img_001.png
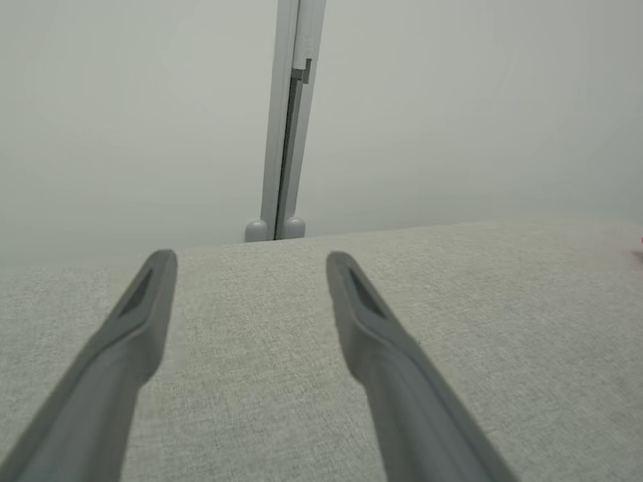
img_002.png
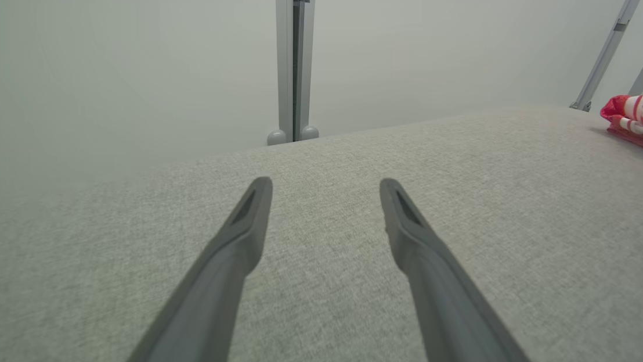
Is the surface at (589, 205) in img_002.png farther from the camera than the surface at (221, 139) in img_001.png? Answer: nope
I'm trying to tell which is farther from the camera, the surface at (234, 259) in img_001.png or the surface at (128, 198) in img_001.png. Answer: the surface at (128, 198) in img_001.png
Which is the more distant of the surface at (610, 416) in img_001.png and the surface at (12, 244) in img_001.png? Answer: the surface at (12, 244) in img_001.png
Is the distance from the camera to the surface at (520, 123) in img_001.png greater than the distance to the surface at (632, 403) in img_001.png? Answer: yep
